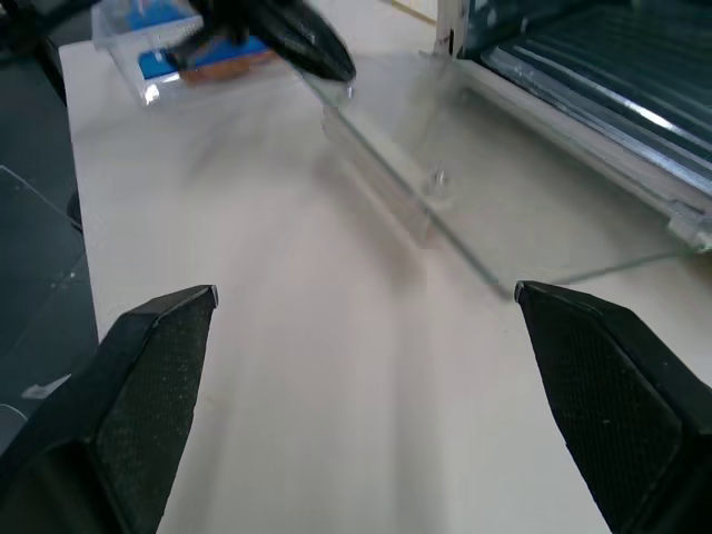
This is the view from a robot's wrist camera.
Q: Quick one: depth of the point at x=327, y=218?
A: It's roughly 27.6 cm from the lens.
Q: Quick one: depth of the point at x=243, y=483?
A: It's roughly 17.0 cm from the lens.
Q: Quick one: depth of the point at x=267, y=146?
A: It's roughly 33.8 cm from the lens.
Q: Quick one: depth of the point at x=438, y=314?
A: It's roughly 21.9 cm from the lens.
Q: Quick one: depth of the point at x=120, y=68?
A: It's roughly 37.1 cm from the lens.
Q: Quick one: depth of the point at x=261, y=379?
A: It's roughly 20.1 cm from the lens.
